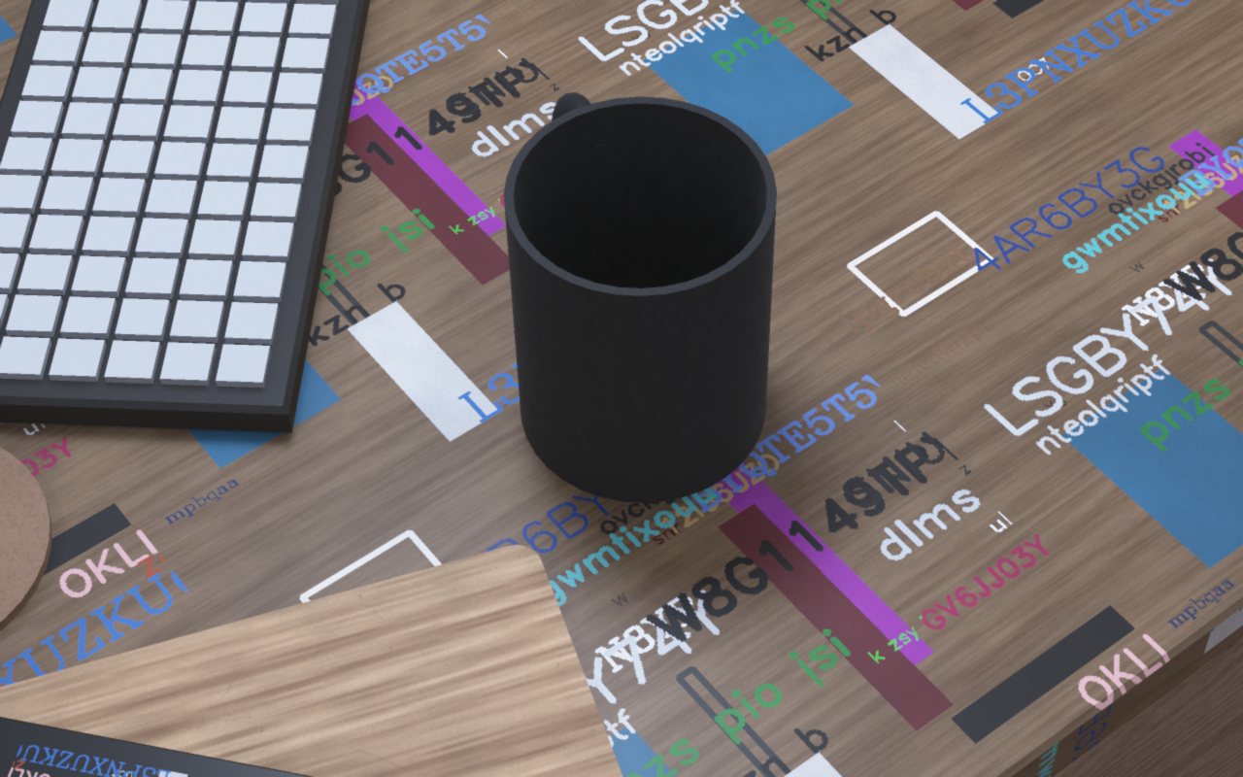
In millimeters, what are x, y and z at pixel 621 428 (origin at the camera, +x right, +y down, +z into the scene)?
(0, 13, 771)

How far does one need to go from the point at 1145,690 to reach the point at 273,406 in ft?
0.985

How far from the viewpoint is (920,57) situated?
36.70 inches

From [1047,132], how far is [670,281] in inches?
6.68

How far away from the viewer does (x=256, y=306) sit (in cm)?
83.5

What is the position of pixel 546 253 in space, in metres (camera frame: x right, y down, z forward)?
(-0.025, -0.045, 0.802)

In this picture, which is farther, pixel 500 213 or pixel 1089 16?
pixel 1089 16

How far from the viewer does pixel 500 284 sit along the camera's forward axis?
863mm

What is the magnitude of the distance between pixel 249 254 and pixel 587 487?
0.152 metres

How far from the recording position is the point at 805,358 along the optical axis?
83.9 centimetres

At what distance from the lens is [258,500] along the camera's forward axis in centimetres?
80.4

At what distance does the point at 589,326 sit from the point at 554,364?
0.100 feet

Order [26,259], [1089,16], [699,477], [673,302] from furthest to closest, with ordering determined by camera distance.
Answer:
[1089,16] → [26,259] → [699,477] → [673,302]

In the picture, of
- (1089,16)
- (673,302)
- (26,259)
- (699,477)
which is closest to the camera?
(673,302)

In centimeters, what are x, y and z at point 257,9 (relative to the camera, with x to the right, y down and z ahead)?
(-14.0, -14.6, 93.0)

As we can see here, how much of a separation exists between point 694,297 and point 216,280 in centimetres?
20.2

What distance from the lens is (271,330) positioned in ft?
2.718

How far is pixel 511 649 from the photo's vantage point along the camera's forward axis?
76.3 cm

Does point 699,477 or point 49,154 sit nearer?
point 699,477

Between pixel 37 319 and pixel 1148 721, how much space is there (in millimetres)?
1158

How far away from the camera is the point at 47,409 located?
0.817 metres

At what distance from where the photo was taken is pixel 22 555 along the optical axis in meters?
0.787
